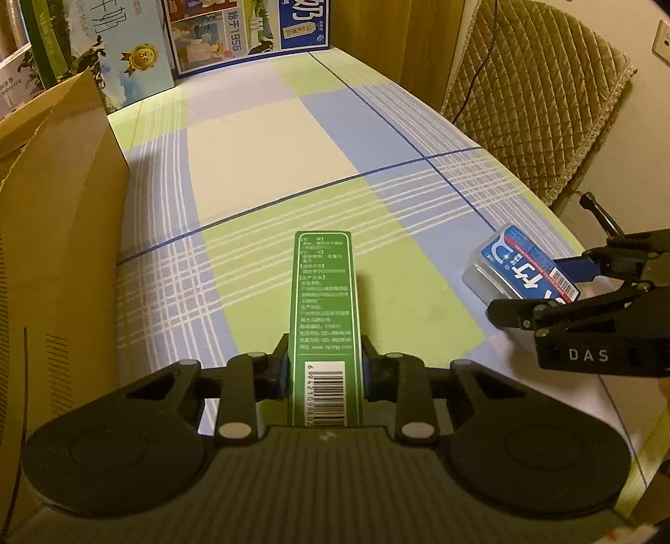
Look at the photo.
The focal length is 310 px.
Please tell me the depth of the quilted chair at x=535, y=92 as seen from the camera. (in centimeters)
Approx. 50.5 cm.

Please tell me the depth of the long green carton at x=322, y=301 as seen from the camera. (in centimeters)
Approx. 13.4 cm.

Please tell me the depth of pixel x=572, y=345 as seen from the camera. (in centimeters)
Approx. 10.3 cm.

Please tell me the depth of pixel x=227, y=326 as seen from the camera. (in centimeters)
Approx. 19.1 cm.

Please tell me the depth of pixel x=100, y=74 as seen from the camera. (in centimeters)
Approx. 30.6 cm.

Please tell me the depth of pixel x=401, y=109 as seen from the camera. (in centimeters)
Approx. 34.9 cm.

What's the depth to pixel x=342, y=301? (in centimeters)
Approx. 13.5 cm.

From this vantage point, how far off is pixel x=401, y=339? (in centimeters)
Approx. 18.8 cm.

